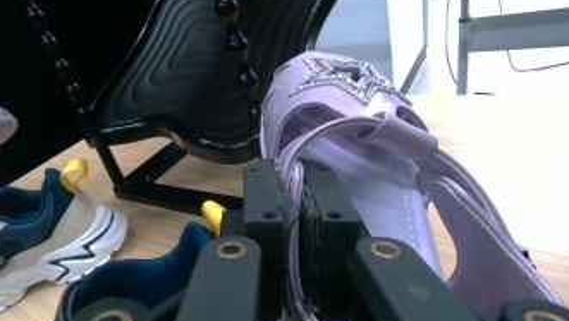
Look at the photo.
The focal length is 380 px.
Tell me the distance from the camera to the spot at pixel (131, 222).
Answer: 16.6 inches.
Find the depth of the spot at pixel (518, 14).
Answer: 59.1 inches.
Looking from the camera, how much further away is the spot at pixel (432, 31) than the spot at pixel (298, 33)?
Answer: 79.4 inches.
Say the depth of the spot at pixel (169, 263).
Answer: 9.4 inches.
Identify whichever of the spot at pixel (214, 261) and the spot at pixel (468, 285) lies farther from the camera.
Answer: The spot at pixel (468, 285).
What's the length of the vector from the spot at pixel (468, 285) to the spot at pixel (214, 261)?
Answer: 3.3 inches.
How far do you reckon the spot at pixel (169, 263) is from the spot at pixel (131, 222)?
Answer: 8.3 inches.
